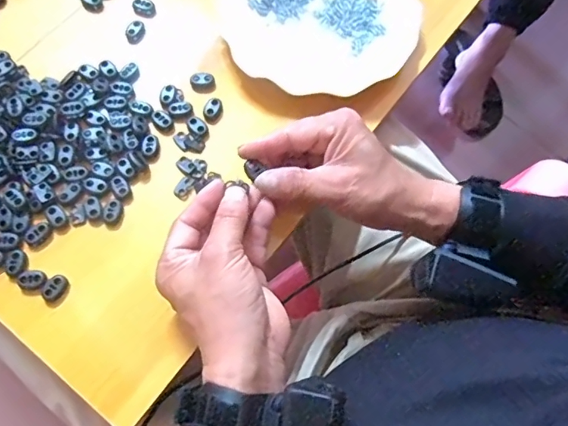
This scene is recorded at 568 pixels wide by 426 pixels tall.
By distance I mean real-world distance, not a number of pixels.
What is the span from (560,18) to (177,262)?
4.164 ft

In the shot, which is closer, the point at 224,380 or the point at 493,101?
the point at 224,380

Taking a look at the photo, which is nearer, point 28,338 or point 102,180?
point 28,338

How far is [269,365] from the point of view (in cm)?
29.4

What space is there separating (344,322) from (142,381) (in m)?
0.173

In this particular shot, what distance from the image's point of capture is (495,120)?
1.025m

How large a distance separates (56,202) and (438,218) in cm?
29.9

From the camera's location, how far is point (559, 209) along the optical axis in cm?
36.1

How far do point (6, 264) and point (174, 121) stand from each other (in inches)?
7.12

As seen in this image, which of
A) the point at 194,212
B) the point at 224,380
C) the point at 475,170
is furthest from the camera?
the point at 475,170

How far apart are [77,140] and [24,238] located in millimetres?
93

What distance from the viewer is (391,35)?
45.4cm

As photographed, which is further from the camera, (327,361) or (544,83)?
(544,83)

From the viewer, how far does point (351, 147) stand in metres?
0.338

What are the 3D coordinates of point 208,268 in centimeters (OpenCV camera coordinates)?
(-4.8, 3.5, 29.8)

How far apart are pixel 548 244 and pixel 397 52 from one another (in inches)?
8.41

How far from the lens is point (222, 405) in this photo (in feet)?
0.900

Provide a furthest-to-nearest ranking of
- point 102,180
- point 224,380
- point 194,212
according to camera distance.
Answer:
point 102,180 > point 194,212 > point 224,380

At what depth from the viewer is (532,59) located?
1.046m

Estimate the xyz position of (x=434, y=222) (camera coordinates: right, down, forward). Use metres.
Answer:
(0.107, 0.007, 0.348)

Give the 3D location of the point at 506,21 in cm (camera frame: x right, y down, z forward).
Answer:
(44.5, -38.5, 98.7)

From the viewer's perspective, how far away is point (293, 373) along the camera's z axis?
427mm

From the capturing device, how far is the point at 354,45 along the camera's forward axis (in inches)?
18.02
